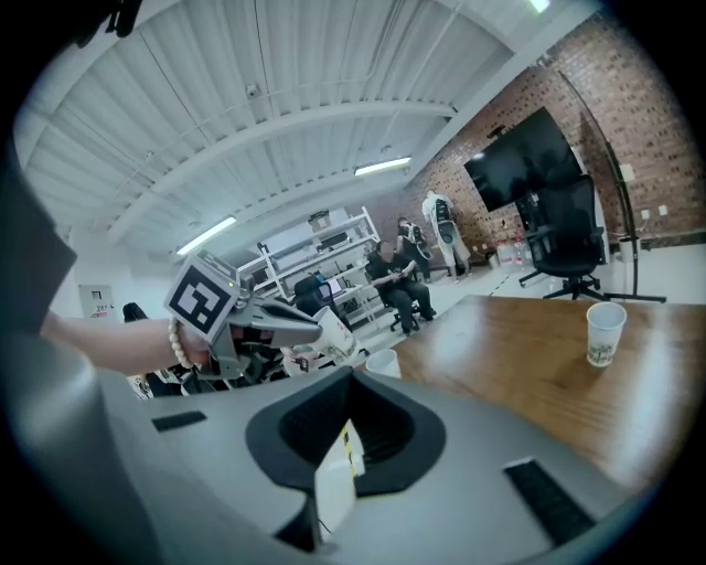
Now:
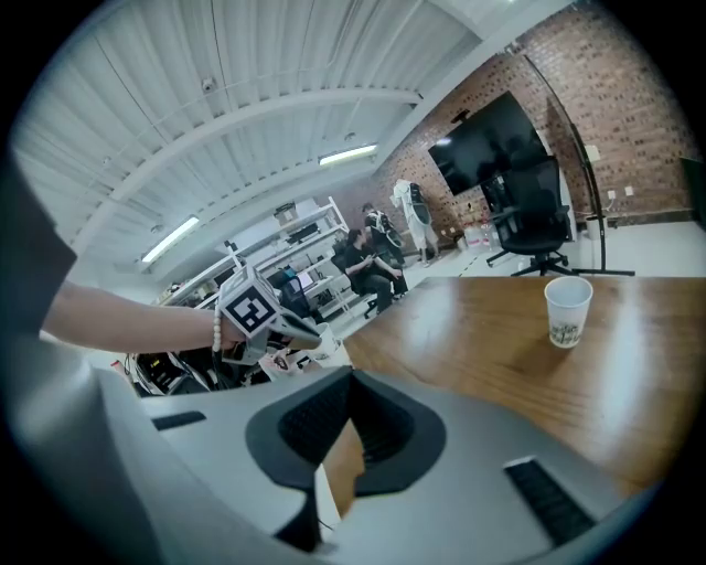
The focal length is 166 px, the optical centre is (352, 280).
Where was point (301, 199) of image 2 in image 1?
[335, 207]
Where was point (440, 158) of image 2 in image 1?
[473, 172]
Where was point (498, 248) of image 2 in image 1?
[530, 268]
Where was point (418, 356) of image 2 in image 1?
[466, 372]
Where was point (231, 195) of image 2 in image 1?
[267, 199]
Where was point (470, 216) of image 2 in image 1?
[504, 234]
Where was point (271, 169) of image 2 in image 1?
[308, 177]
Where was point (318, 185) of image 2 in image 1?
[352, 195]
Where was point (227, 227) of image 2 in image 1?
[262, 230]
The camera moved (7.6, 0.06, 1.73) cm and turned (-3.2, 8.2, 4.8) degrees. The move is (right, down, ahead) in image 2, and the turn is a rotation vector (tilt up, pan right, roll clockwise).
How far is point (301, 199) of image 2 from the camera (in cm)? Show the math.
In image 1: (335, 207)
Lens distortion: too large to triangulate
Estimated depth ≈ 328.2 cm
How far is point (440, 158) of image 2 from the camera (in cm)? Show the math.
In image 1: (473, 172)
Lens distortion: too large to triangulate
Estimated depth ≈ 166.2 cm
